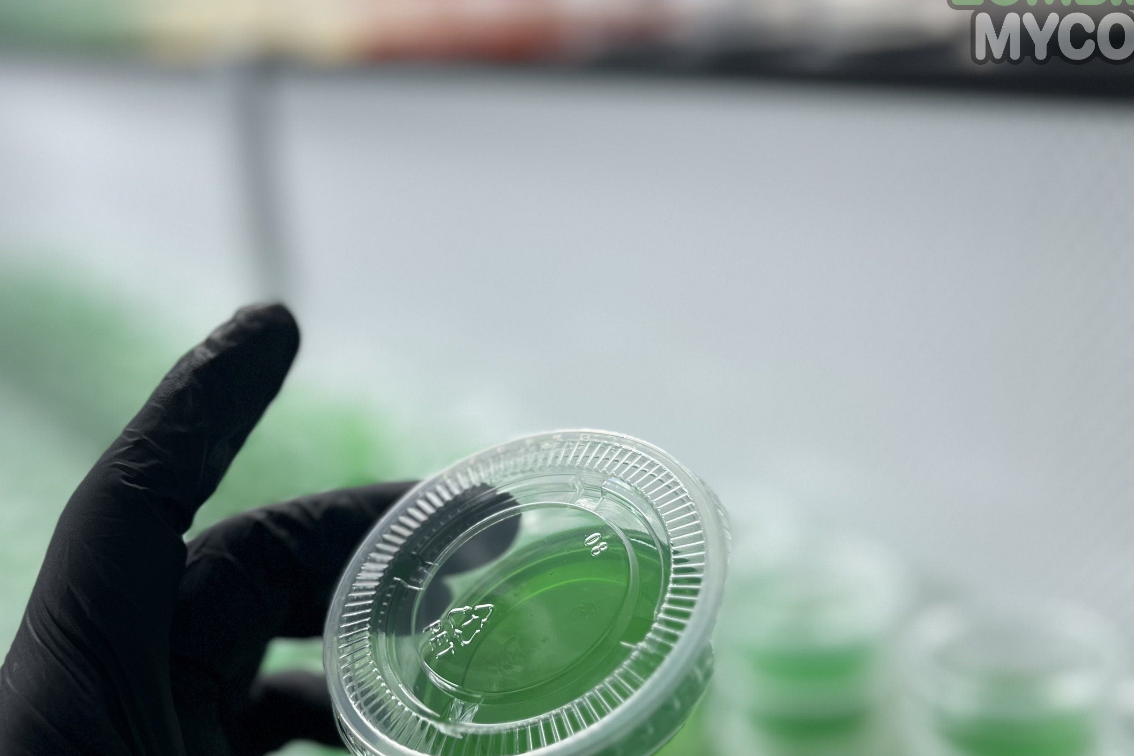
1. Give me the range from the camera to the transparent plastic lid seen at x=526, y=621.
Roughly 11.8 in from the viewpoint.
